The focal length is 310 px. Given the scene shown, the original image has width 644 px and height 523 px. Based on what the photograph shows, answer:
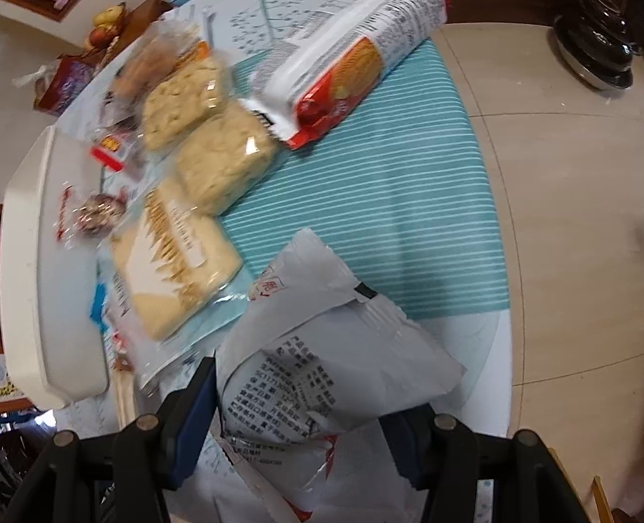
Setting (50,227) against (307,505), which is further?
(50,227)

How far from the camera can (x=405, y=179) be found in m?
0.175

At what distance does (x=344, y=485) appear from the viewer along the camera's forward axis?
0.169 metres

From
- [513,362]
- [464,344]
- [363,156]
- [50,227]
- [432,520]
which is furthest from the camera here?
[513,362]

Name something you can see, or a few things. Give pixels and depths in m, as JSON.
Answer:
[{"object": "white crinkled snack bag", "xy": [324, 368], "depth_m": 0.081}, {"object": "red-and-white biscuit sleeve", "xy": [348, 67], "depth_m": 0.149}]

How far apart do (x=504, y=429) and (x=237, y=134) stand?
0.821 ft

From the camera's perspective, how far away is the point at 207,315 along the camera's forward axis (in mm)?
200

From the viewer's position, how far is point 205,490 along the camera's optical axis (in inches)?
8.20

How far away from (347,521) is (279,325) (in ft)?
0.630

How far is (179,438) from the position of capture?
0.208 ft

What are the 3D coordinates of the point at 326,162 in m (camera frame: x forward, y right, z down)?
(0.193, 0.004, -0.066)

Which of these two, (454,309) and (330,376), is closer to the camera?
(330,376)

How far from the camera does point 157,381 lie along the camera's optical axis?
0.711ft

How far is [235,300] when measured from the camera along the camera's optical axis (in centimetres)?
20.0

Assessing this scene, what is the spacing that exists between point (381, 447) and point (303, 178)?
0.183m

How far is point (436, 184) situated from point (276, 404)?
0.148m

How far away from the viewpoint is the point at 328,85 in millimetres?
151

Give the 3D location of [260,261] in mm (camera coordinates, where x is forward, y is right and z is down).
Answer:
(203, -41, 0)
